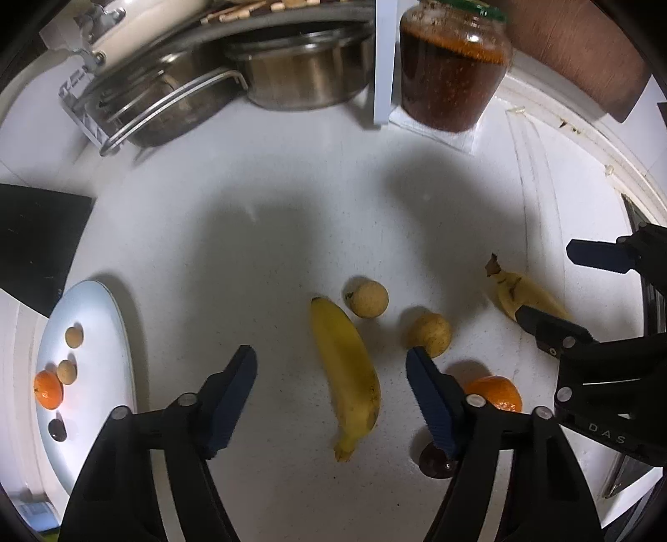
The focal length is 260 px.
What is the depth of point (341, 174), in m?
0.20
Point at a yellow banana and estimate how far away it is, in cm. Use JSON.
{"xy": [350, 371], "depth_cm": 13.1}
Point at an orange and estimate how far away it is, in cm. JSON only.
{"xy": [499, 390], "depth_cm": 11.3}
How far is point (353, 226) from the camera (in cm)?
18.3
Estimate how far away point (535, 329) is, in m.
0.11
